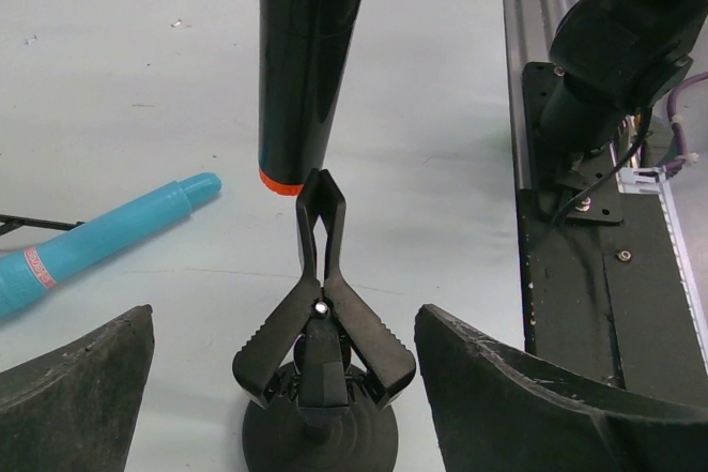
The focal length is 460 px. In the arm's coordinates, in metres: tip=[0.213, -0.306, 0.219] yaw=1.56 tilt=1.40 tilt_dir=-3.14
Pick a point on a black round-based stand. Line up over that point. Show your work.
Black round-based stand: at (318, 451)
Where the gripper would land: (284, 316)
Offset right in the image ≈ 0.006 m
Offset up in the image ≈ -0.016 m
Image right, in the arm's axes = (cos(yaw), sin(yaw)) = (cos(1.56), sin(1.56)) = (0.011, 1.000)
Image up, in the arm's axes = (-sin(yaw), cos(yaw)) = (-1.000, 0.011)
Move = offset right × image right + offset up × image up = 0.006 × (0.011, 1.000) + (-0.016) × (-1.000, 0.011) = (0.016, 0.006) m
New position = tip + move = (0.213, -0.306) + (0.016, 0.006) = (0.229, -0.300) m
Length of the move = √(0.016² + 0.006²) = 0.017 m
Lined up before the move (within 0.02 m)? 0.017 < 0.02, so yes
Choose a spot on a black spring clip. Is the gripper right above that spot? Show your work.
Black spring clip: at (355, 328)
Where the gripper would land: (284, 316)
Offset right in the image ≈ 0.022 m
Offset up in the image ≈ -0.009 m
Image right, in the arm's axes = (cos(yaw), sin(yaw)) = (cos(1.56), sin(1.56)) = (0.011, 1.000)
Image up, in the arm's axes = (-sin(yaw), cos(yaw)) = (-1.000, 0.011)
Move = offset right × image right + offset up × image up = 0.022 × (0.011, 1.000) + (-0.009) × (-1.000, 0.011) = (0.009, 0.022) m
New position = tip + move = (0.213, -0.306) + (0.009, 0.022) = (0.222, -0.284) m
Length of the move = √(0.009² + 0.022²) = 0.024 m
Lined up (within 0.02 m)? 0.024 ≥ 0.02, so no
